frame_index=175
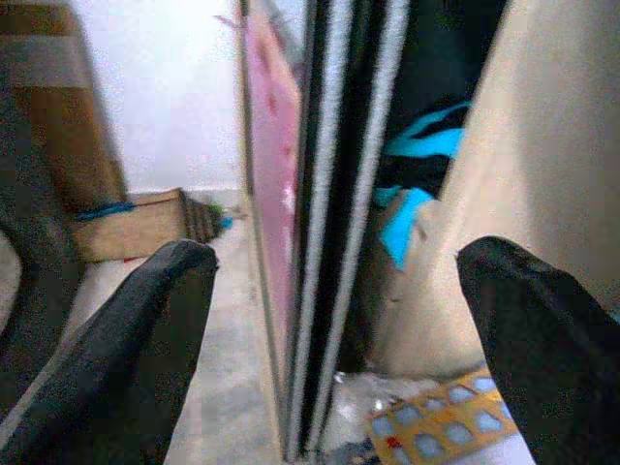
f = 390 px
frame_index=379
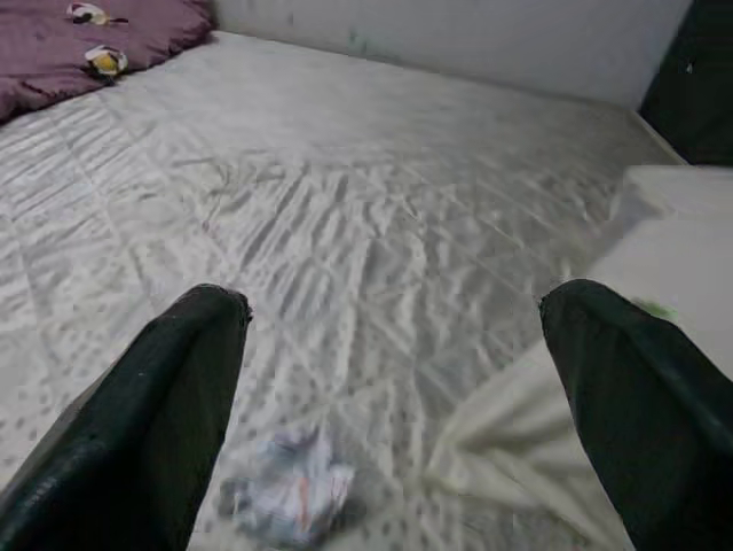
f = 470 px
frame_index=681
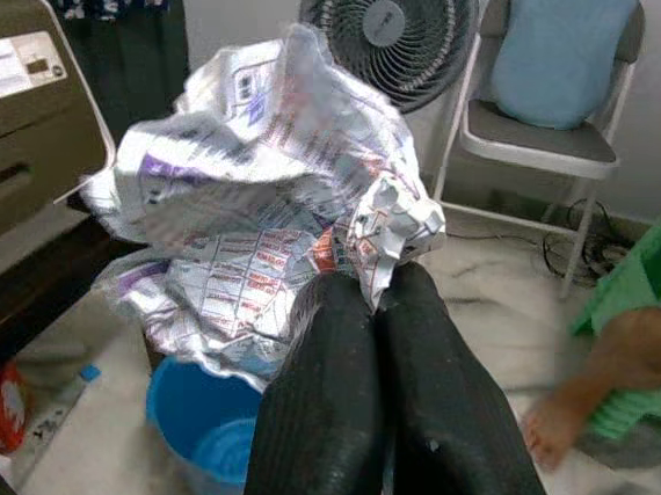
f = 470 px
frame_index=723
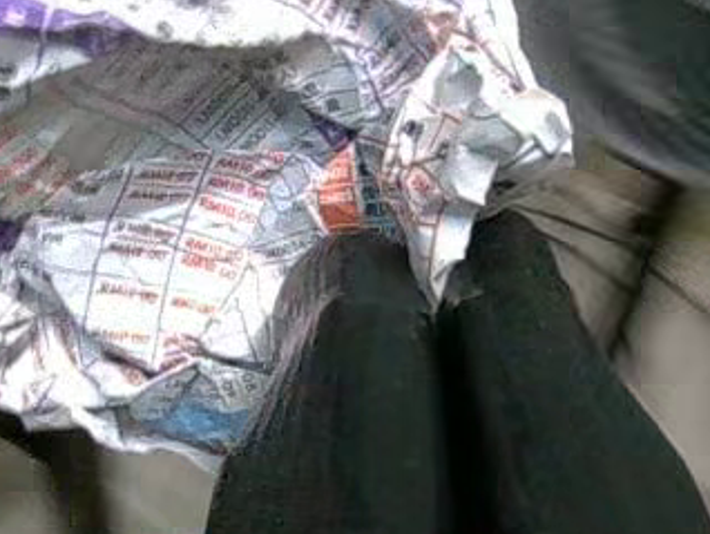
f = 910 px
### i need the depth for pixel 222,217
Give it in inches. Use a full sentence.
Measured from the camera, pixel 222,217 is 4.5 inches away.

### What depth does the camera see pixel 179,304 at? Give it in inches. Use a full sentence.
From the viewpoint of this photo, pixel 179,304 is 4.4 inches away.

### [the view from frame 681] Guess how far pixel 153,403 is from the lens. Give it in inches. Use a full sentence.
The camera is separated from pixel 153,403 by 26.3 inches.

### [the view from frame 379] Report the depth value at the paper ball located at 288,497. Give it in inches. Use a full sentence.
Seen from the camera, the paper ball located at 288,497 lies at a depth of 12.5 inches.

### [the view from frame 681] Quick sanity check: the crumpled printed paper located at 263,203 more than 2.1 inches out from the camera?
yes

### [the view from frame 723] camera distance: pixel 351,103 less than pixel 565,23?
yes

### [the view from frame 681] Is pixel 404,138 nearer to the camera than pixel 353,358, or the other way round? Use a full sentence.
Between pixel 353,358 and pixel 404,138, the one more in the foreground is pixel 353,358.

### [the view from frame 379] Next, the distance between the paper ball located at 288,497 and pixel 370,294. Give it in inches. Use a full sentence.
The straight-line distance between the paper ball located at 288,497 and pixel 370,294 is 10.0 inches.

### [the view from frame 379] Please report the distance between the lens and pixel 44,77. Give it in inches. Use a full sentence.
Pixel 44,77 lies at roughly 32.8 inches from the camera.

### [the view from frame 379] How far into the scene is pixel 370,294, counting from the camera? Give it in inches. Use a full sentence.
The scene depth at pixel 370,294 is 20.8 inches.

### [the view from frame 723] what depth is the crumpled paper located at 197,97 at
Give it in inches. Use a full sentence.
Seen from the camera, the crumpled paper located at 197,97 lies at a depth of 4.3 inches.

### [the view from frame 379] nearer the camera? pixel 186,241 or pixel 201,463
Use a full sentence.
Comparing pixel 186,241 and pixel 201,463, the smaller distance from the camera belongs to pixel 201,463.

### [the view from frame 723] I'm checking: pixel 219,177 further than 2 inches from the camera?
yes

